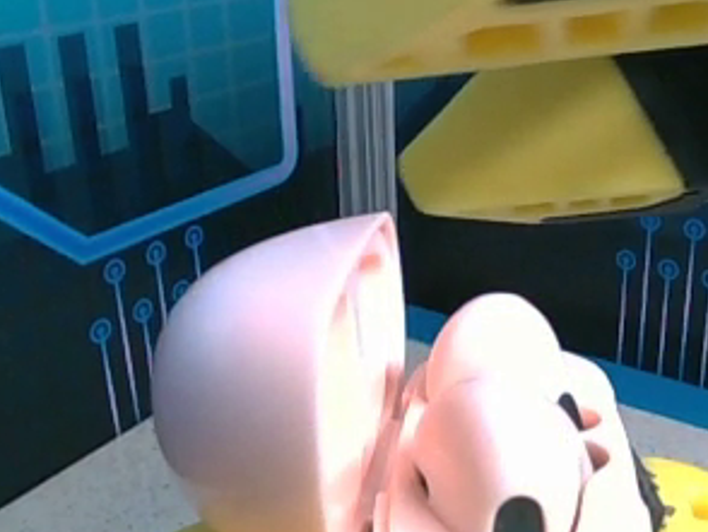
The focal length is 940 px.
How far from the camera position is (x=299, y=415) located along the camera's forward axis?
0.070 m

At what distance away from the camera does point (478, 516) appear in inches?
2.71

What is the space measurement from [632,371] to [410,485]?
739 millimetres

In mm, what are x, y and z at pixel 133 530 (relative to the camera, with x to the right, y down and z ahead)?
(-136, 166, 638)

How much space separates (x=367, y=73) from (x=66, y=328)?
594 mm

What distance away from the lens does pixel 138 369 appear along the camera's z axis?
73.9cm

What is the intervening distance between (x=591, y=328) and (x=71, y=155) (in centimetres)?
43.8

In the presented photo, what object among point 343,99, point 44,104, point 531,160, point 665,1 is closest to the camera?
point 665,1

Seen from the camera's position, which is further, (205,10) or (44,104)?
(205,10)

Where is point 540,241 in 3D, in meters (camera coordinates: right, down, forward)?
(0.162, -0.021, 0.802)

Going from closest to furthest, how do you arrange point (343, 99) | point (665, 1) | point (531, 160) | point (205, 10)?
1. point (665, 1)
2. point (531, 160)
3. point (205, 10)
4. point (343, 99)

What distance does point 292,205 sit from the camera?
829 millimetres

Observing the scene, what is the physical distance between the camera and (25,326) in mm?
654

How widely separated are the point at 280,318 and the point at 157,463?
2.152ft

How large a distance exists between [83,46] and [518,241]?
389 millimetres

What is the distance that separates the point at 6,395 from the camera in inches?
25.82

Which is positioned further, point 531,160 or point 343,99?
point 343,99

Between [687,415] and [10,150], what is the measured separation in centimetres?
51.6

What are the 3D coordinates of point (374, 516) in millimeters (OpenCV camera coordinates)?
(2, 19, 74)

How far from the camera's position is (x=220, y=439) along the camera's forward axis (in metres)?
0.073

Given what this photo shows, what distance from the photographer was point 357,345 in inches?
3.08

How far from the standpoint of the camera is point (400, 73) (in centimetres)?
12.2
